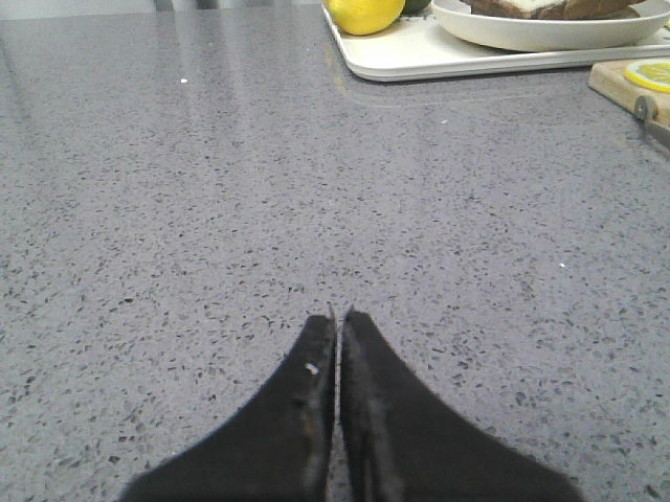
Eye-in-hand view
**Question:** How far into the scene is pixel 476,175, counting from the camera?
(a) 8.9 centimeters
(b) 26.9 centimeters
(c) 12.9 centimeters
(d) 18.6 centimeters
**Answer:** b

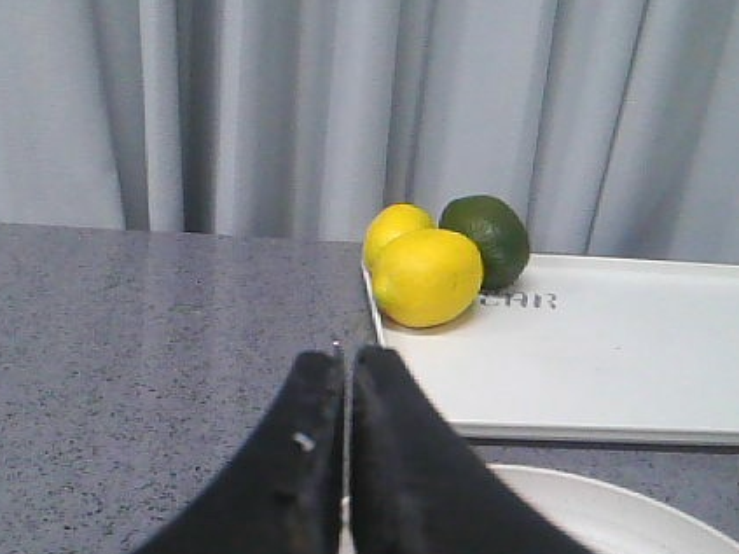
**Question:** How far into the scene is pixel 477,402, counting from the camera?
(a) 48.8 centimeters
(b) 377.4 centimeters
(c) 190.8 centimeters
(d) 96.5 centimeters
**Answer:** a

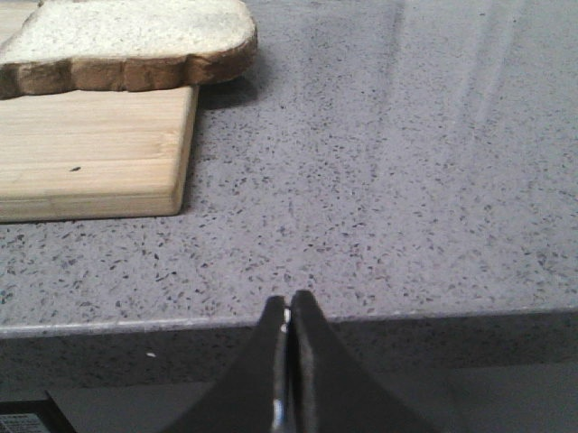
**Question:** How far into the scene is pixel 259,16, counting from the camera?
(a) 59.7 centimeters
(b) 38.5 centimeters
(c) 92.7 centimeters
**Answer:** b

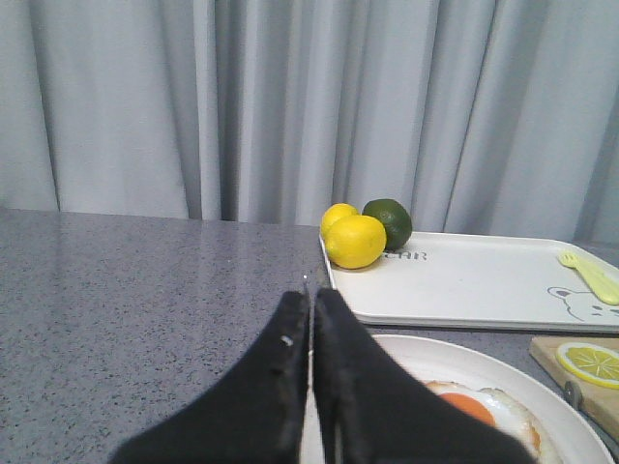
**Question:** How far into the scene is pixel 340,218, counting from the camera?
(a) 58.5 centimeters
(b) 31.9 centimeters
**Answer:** a

